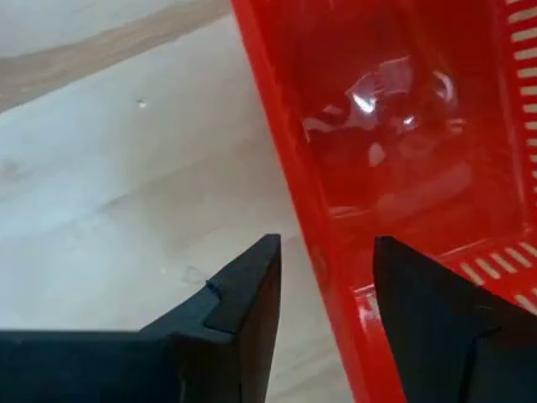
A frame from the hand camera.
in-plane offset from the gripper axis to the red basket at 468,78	Right 59 mm / up 42 mm.
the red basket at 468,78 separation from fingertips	100 mm.
